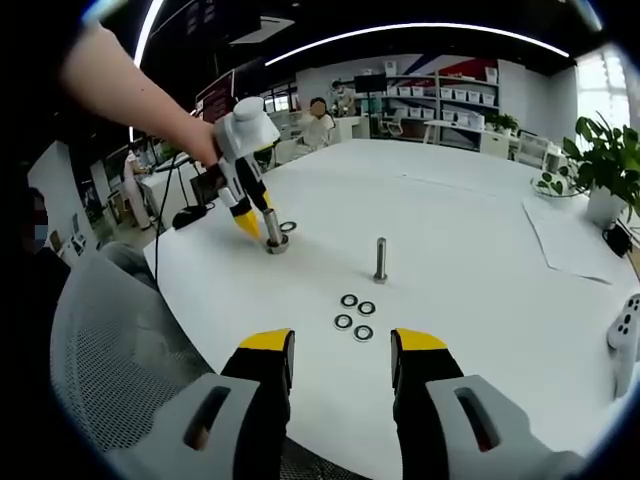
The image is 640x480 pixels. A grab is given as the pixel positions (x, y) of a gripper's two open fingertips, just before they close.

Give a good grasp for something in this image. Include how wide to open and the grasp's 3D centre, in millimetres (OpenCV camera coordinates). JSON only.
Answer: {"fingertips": [[358, 262], [404, 259]], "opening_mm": 53, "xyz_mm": [53, 25, 235]}

